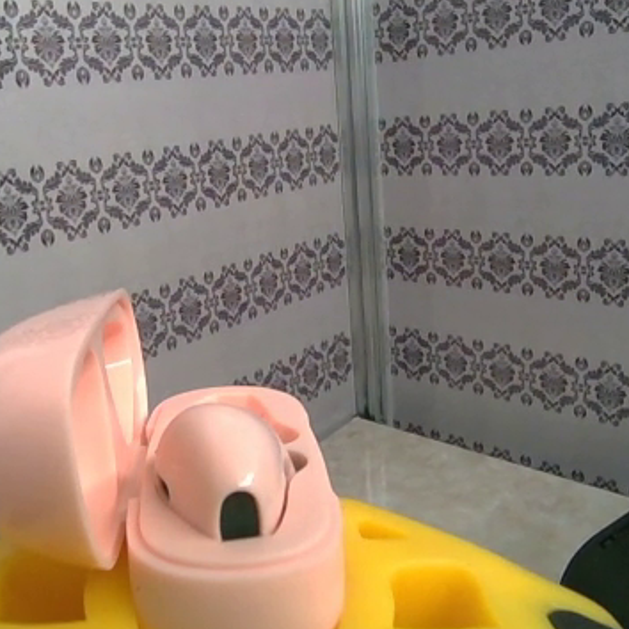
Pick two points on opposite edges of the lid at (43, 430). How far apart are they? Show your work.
Actual size ≈ 2.6 cm
Edges: (20, 544), (69, 304)
Apparent size = √((69 - 20)² + (544 - 304)²) = 245 px
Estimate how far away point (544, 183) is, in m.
0.733
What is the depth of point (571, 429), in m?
0.774
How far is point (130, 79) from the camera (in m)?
0.656
